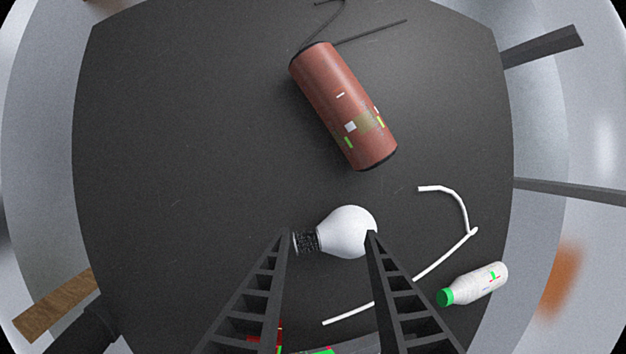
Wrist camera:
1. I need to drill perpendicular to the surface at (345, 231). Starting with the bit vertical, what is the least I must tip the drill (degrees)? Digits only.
33
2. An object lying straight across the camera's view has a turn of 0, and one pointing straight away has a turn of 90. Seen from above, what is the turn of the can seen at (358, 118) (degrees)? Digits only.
56
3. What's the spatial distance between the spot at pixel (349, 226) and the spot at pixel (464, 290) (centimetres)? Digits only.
24.4
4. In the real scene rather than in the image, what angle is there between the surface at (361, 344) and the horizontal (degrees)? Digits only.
89
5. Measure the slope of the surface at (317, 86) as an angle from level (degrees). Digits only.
45
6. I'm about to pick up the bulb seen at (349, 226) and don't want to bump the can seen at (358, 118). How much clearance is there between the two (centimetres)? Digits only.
3.5
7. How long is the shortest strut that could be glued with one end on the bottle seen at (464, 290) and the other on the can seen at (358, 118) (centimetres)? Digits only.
23.4
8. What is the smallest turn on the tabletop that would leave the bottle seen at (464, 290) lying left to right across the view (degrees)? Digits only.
0
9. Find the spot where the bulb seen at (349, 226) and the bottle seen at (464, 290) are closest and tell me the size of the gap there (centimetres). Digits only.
17.1
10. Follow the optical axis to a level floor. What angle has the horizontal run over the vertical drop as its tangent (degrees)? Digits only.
9
